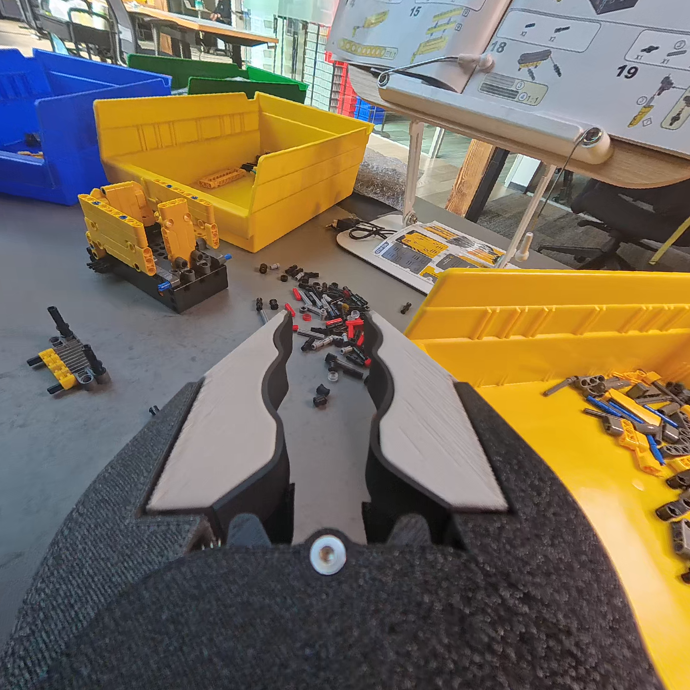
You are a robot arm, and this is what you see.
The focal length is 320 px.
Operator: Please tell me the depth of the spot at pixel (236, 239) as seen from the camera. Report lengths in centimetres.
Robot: 35 centimetres.
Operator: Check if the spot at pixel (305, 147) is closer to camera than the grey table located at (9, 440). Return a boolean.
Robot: False
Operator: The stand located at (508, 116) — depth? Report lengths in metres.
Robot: 0.26 metres.
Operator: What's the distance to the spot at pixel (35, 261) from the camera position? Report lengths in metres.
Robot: 0.28 metres.
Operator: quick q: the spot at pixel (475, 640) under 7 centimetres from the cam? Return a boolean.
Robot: True
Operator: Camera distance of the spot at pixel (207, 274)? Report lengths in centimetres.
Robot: 28 centimetres.
